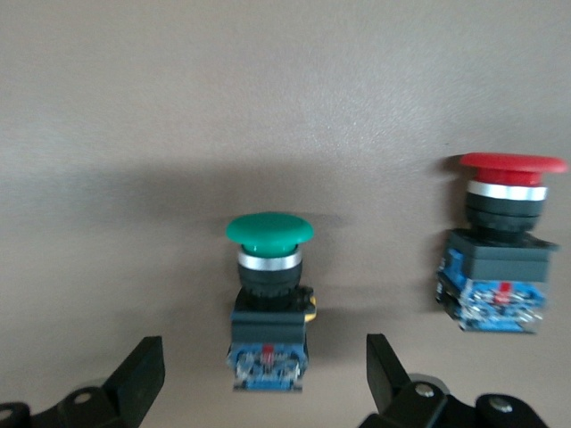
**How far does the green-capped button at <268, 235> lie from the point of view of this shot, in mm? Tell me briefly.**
The distance between the lens and the green-capped button at <268, 235> is 142 mm.

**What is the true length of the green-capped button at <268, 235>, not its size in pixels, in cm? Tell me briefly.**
Taking its longest dimension, the green-capped button at <268, 235> measures about 3.6 cm.

